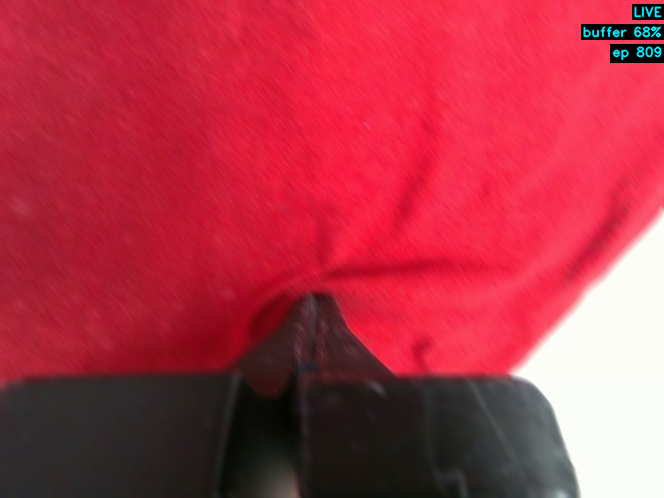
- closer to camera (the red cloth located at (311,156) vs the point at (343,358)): the point at (343,358)
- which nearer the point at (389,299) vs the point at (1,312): the point at (1,312)
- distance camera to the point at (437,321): 16.5 cm
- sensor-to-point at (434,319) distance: 16.4 cm
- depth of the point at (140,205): 11.0 cm
